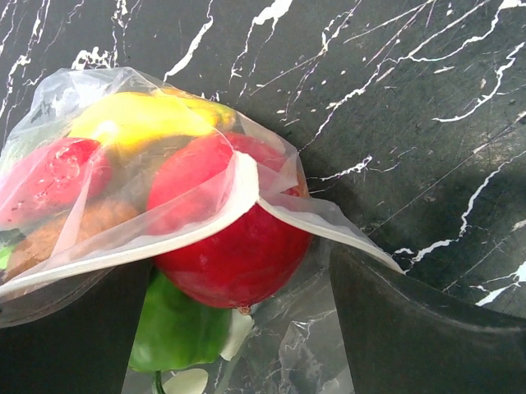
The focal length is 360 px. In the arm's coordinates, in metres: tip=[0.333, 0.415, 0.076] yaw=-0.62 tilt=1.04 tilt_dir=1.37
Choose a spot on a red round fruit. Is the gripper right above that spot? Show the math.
Red round fruit: at (239, 246)
Where the gripper would land: (224, 242)
Error right in the picture ≈ 0.019 m
Error up in the picture ≈ 0.000 m
Picture right, in the arm's axes = (cos(yaw), sin(yaw)) = (cos(-0.62), sin(-0.62)) = (0.814, -0.581)
Picture up, in the arm's axes = (-sin(yaw), cos(yaw)) = (0.581, 0.814)
Move = error right × picture right + error up × picture up = 0.019 × (0.814, -0.581) + 0.000 × (0.581, 0.814) = (0.015, -0.011) m
Goal = tip + move = (0.333, 0.415) + (0.015, -0.011) = (0.348, 0.404) m
Distance to move = √(0.015² + (-0.011)²) = 0.019 m
Lined up (within 0.02 m)? 0.019 < 0.02, so yes
